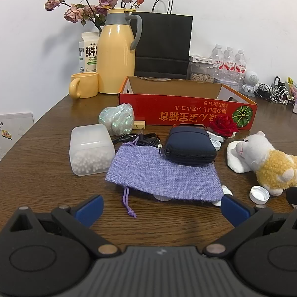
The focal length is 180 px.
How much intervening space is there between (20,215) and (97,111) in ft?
1.403

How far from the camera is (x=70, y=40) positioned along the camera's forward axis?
72.2cm

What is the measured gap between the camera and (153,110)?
0.382 meters

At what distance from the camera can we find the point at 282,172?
0.648 feet

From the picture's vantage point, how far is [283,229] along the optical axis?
0.200 feet

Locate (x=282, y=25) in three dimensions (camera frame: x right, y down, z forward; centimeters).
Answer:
(72.3, -69.7, 64.6)

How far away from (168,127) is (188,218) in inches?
9.35

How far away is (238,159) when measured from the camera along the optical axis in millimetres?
287

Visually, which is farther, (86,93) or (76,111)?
(86,93)

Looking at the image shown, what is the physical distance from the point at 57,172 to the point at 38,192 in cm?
4.8

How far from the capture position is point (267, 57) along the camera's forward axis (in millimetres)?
762

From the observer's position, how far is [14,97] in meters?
0.840

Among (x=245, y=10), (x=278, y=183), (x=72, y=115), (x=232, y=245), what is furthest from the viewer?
(x=245, y=10)

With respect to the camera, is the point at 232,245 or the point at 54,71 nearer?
the point at 232,245

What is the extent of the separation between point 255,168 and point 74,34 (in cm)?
90.2

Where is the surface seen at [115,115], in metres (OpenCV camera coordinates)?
(-0.059, -0.059, 0.322)

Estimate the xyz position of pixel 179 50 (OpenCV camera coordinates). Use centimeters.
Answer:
(12.1, -40.2, 67.1)

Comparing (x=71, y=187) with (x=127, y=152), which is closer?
(x=71, y=187)

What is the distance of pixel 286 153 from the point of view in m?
0.336

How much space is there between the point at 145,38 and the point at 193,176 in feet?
2.122

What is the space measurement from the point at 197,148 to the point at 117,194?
0.393 ft

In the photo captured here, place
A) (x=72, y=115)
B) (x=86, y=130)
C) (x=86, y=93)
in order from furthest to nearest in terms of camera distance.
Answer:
(x=86, y=93) → (x=72, y=115) → (x=86, y=130)

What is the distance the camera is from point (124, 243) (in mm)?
171
